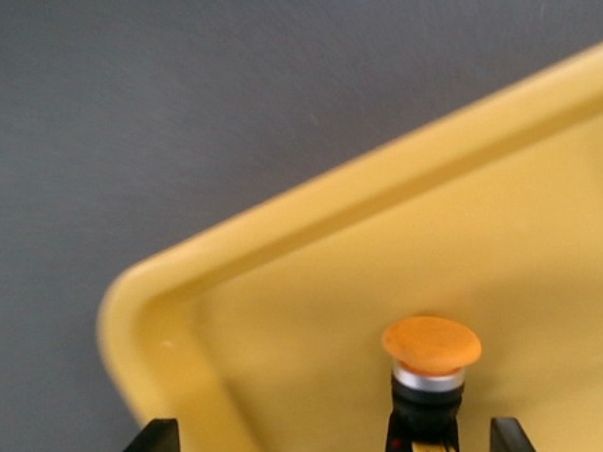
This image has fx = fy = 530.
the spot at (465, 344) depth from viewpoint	19.9 centimetres
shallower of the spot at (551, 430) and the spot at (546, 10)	The spot at (546, 10)
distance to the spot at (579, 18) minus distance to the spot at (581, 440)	-3.0 centimetres
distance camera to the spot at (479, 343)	20.1 centimetres
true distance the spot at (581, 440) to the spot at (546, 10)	18.1 centimetres
